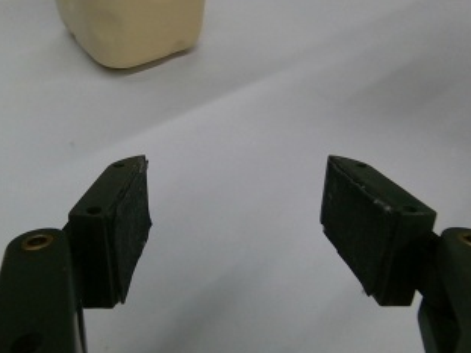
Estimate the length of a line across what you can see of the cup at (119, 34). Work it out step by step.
Physical size ≈ 8.4 cm
Edge pixels: (71, 34), (199, 34)
Apparent size = 199 - 71 = 128 px
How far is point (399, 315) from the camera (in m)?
0.14
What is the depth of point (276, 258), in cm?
15.3
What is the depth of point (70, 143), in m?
0.18
